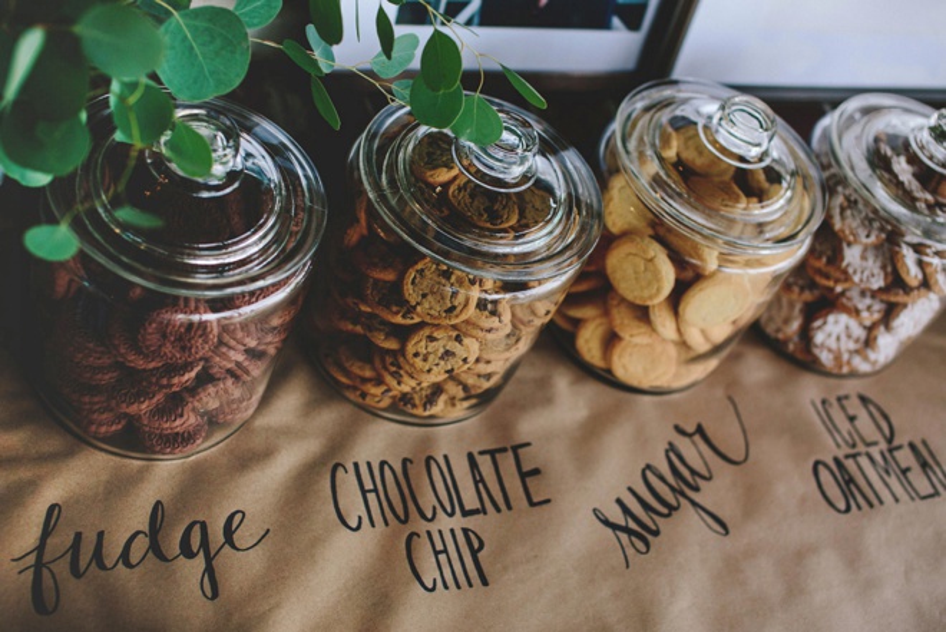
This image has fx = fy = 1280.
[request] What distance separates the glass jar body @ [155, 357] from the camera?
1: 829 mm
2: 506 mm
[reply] 1
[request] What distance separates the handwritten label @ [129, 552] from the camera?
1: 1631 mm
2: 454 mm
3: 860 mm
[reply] 3
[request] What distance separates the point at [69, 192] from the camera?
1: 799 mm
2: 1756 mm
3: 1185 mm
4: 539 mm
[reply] 1
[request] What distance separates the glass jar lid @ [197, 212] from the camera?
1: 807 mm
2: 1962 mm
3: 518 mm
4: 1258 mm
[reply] 1
